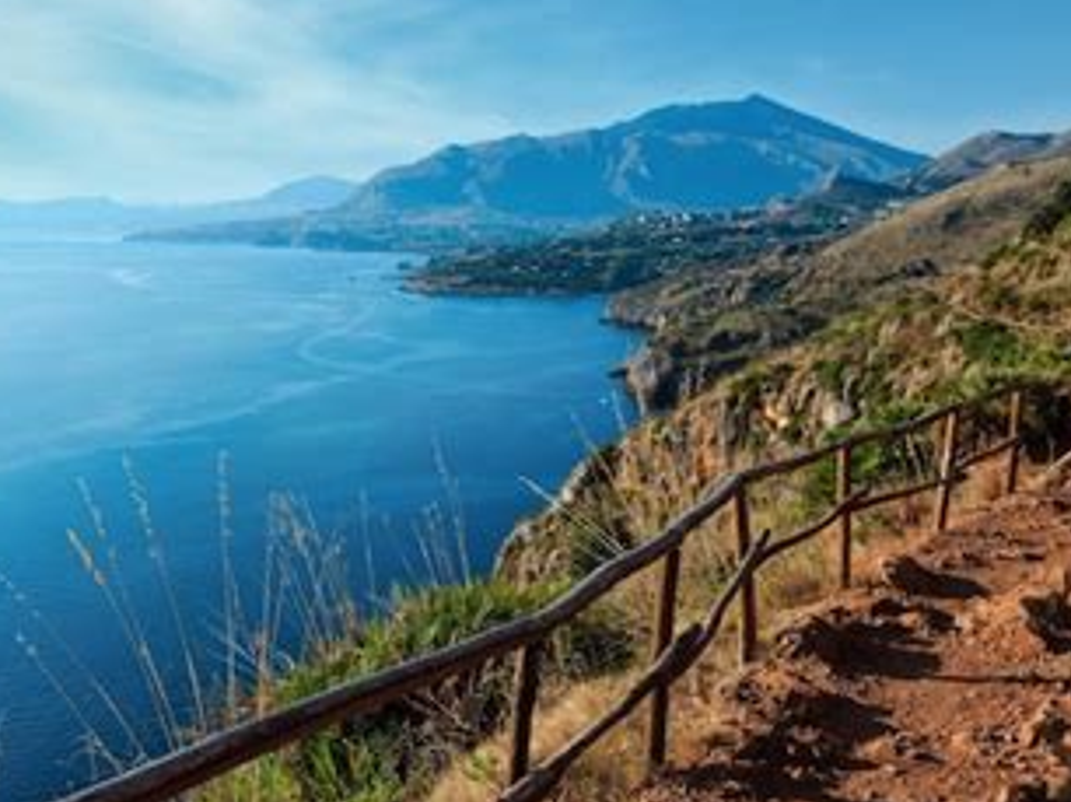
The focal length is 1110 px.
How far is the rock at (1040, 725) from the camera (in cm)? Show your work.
Opposite edges: (1021, 726), (1067, 726)
Physical size ~ 18.7 cm
Size in pixels = 1067 - 1021 = 46 px
Distance from the camera = focal length * physical size / size in pixels = 1110 * 18.7 / 46 = 451.2 cm
